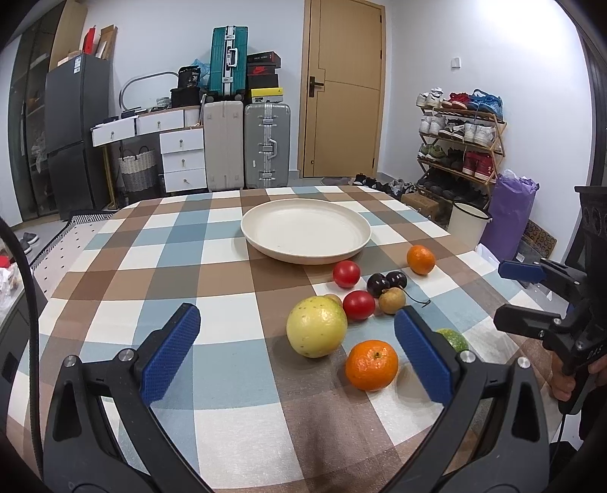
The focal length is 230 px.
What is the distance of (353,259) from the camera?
0.36 meters

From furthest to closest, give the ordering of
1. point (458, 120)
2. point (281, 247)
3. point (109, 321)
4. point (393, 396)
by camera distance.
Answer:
point (458, 120)
point (281, 247)
point (109, 321)
point (393, 396)

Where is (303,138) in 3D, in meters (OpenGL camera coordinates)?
(0.068, 1.113, -2.444)

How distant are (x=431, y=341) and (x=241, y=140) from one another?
1.97 m

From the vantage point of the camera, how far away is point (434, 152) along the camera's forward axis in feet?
5.46

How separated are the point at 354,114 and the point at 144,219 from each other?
8.668 feet

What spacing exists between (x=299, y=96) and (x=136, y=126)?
1.67 metres

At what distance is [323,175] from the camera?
8.825ft

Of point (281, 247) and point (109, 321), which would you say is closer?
point (109, 321)

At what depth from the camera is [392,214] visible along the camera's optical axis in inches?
20.99

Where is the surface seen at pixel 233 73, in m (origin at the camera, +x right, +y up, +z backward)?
(-0.551, 1.413, -1.575)

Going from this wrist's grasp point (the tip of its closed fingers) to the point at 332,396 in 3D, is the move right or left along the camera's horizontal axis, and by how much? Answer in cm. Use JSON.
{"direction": "right", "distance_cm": 3.1}

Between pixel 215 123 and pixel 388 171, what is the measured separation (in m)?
2.17

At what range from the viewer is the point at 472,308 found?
0.860 feet

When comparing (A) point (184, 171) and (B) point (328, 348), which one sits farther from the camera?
(A) point (184, 171)

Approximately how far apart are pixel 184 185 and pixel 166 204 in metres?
1.58

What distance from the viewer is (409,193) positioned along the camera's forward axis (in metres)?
1.88

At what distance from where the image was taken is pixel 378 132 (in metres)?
2.59

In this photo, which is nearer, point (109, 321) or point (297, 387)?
point (297, 387)

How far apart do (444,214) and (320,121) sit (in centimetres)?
163.7

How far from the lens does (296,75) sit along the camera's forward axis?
2064 mm

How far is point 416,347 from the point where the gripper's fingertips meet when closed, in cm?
7.2

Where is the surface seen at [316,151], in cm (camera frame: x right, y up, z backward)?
(21.7, 99.4, -253.2)

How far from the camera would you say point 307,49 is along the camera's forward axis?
6.308 ft

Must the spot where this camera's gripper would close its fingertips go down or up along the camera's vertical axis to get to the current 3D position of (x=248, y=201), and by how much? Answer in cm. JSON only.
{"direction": "up", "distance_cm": 12.2}

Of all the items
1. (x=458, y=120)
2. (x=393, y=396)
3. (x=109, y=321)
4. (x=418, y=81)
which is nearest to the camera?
(x=393, y=396)

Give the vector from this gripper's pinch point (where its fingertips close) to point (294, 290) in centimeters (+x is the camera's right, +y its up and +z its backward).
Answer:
(-0.4, -3.2, -16.4)
